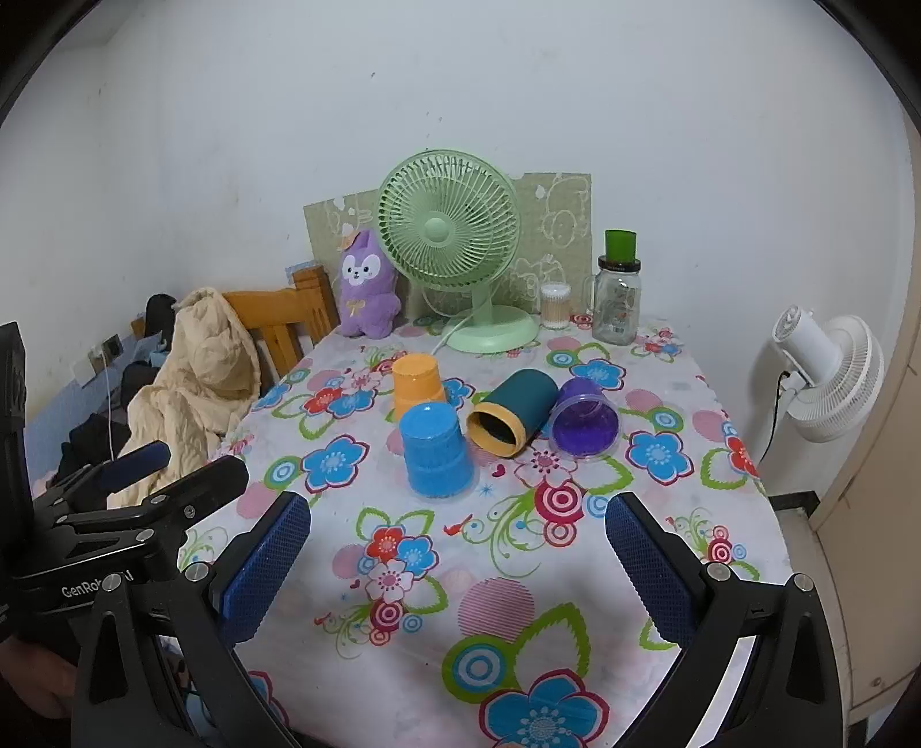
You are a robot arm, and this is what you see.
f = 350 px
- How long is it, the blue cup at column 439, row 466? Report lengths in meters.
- Looks like 0.09 m.
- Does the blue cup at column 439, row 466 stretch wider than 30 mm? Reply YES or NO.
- YES
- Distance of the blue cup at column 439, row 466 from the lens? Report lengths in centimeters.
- Around 31 cm.
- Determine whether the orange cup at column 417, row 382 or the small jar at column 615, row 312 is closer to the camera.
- The orange cup, it seems.
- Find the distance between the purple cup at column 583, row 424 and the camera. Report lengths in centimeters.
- About 36 cm from the camera.
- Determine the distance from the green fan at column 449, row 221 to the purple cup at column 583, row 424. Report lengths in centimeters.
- Close to 31 cm.
